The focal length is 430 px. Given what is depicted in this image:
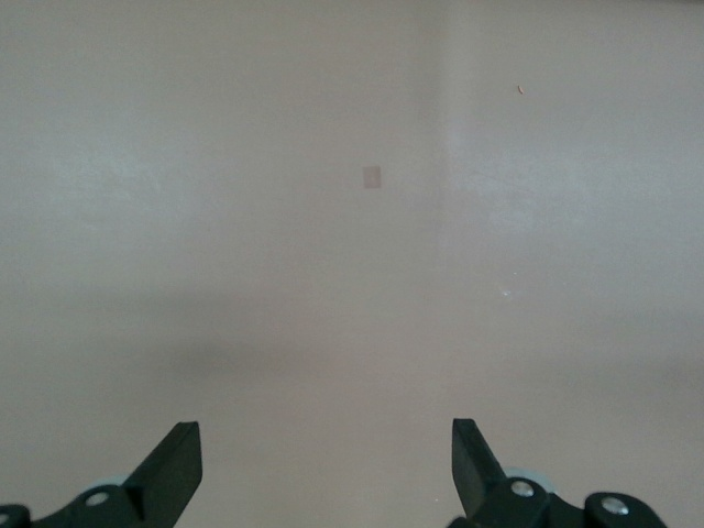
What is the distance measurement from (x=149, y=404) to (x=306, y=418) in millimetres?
229

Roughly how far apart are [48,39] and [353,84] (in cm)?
41.2

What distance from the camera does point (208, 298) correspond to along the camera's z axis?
1.965 ft

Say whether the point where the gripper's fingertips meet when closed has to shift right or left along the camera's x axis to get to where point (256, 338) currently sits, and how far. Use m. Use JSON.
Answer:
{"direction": "left", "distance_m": 0.129}

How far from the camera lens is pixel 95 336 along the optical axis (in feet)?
1.98

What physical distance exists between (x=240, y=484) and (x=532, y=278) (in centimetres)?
51.6

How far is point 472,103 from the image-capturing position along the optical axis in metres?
0.57

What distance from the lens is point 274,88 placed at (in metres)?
0.57

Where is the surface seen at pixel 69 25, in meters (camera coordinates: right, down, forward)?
(-0.381, -0.324, 0.565)

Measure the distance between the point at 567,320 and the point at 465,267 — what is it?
0.16 m

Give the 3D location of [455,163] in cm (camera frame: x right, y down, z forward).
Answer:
(13.7, -14.3, 57.9)

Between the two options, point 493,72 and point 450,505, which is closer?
point 493,72

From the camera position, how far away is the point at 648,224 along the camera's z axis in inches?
22.99

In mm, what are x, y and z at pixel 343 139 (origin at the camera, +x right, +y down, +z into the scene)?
(-16, -176, 577)

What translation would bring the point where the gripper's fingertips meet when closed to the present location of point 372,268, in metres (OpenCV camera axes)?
(0.034, -0.062, 0.429)

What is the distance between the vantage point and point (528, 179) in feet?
1.90

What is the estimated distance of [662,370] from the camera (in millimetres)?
602

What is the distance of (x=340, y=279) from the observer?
59.5 centimetres

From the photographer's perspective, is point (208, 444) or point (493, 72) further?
point (208, 444)

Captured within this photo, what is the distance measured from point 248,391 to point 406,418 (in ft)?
0.76

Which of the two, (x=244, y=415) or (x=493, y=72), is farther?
(x=244, y=415)

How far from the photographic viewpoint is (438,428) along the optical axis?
613mm

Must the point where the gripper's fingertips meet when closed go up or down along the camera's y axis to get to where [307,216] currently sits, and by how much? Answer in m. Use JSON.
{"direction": "up", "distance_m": 0.135}

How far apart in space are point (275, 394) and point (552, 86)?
22.50 inches

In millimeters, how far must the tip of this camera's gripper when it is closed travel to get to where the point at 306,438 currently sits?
491
